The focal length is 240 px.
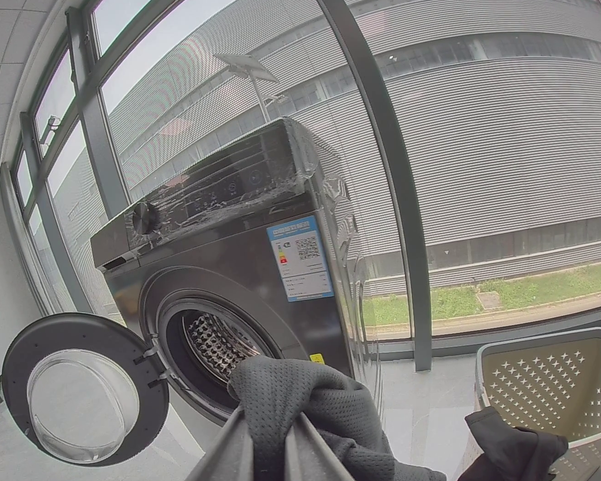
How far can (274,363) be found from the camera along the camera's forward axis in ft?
0.27

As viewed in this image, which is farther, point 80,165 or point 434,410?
point 80,165

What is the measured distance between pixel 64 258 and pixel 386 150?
9.504 ft

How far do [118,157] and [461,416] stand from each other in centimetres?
215.0

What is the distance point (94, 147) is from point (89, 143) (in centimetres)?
4.4

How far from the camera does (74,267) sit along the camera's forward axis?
177.9 cm

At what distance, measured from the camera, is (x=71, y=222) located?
161.2 centimetres

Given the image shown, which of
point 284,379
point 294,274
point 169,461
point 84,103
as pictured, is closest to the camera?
point 284,379

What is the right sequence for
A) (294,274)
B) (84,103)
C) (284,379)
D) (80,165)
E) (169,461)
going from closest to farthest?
(284,379) → (294,274) → (169,461) → (84,103) → (80,165)

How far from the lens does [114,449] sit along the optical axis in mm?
318

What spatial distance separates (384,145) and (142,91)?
134.8 centimetres

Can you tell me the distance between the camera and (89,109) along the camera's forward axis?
3.617 ft

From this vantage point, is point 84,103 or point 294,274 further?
point 84,103

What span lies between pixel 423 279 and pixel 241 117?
0.95 metres

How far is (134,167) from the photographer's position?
48.56 inches

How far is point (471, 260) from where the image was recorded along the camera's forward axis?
802 mm

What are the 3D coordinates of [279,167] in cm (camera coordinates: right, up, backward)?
(-2.3, 8.8, -28.2)

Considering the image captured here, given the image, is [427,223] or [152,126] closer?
[427,223]

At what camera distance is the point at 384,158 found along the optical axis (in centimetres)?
75.3

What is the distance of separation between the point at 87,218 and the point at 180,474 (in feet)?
6.40

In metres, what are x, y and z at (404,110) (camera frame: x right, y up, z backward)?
(0.351, 0.437, -0.740)

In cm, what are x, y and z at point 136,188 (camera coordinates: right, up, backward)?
(-99.4, 35.7, -126.3)

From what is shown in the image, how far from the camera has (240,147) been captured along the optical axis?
300 millimetres
